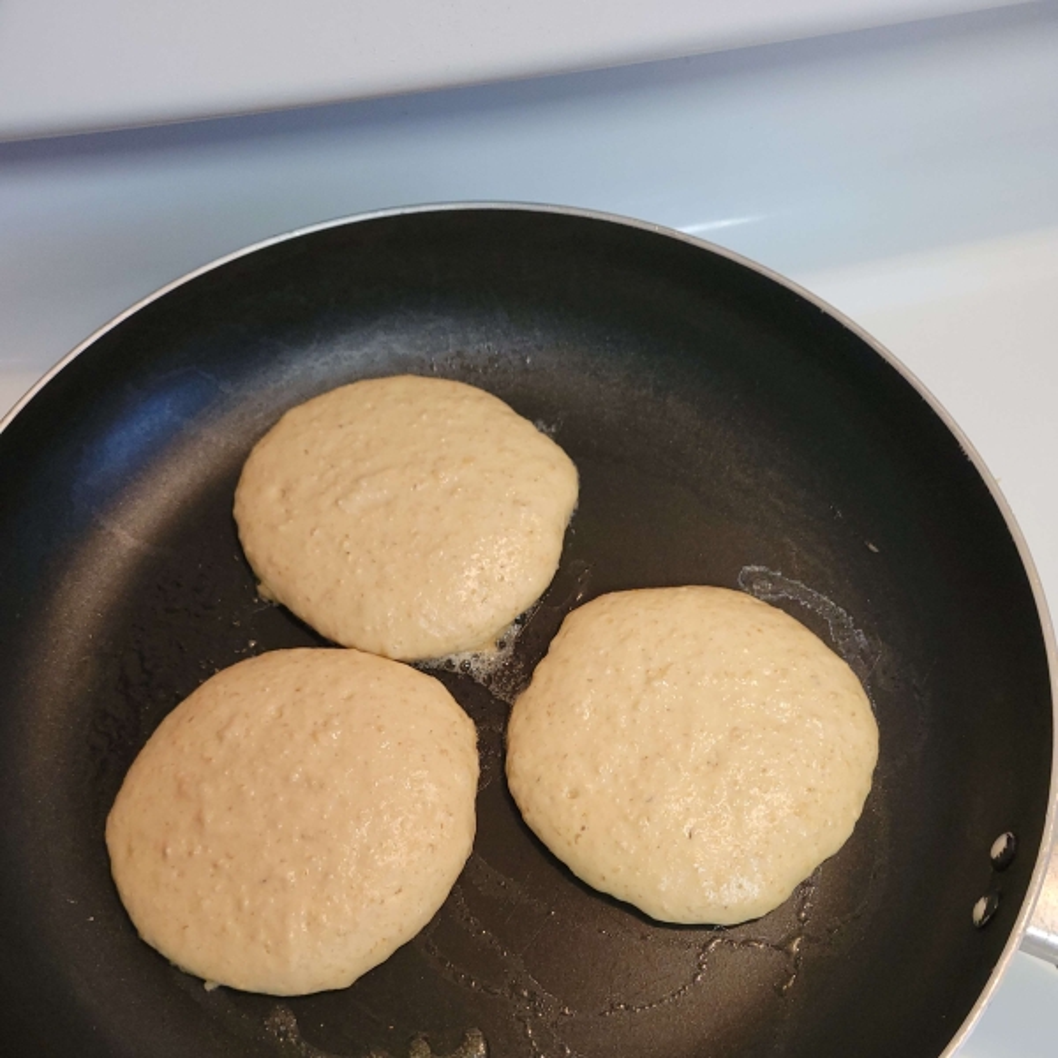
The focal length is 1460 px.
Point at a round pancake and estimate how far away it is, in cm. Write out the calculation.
Location: (297, 819)
Edges: (134, 924), (462, 713)
Size in the image = sqrt((462 - 134)**2 + (924 - 713)**2) = 390 px
Real size ~ 10.7 cm
Distance = focal length * real size / size in the image = 1460 * 10.7 / 390 = 40.1 cm
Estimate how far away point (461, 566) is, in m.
0.427
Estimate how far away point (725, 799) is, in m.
0.402
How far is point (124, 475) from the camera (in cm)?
45.0
